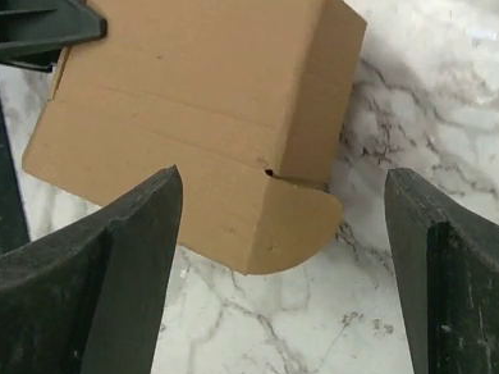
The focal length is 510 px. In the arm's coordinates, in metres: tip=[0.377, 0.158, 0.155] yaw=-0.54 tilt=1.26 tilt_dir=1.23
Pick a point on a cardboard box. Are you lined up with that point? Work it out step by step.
Cardboard box: pixel (219, 77)
Spot straight below the gripper: (435, 221)
Offset right in the picture ≈ -0.079 m
Offset up in the picture ≈ 0.072 m
Picture right, in the arm's axes = (cos(yaw), sin(yaw)) = (cos(-0.54), sin(-0.54)) = (0.858, -0.514)
Picture up, in the arm's axes = (-sin(yaw), cos(yaw)) = (0.514, 0.858)
Move = offset right * picture right + offset up * picture up = -0.079 * (0.858, -0.514) + 0.072 * (0.514, 0.858) = (-0.031, 0.102) m
New position = tip + move = (0.377, 0.158) + (-0.031, 0.102) = (0.346, 0.260) m
Distance to move = sqrt((-0.031)^2 + 0.102^2) = 0.107 m
Lined up (within 0.02 m)? 0.107 >= 0.02, so no
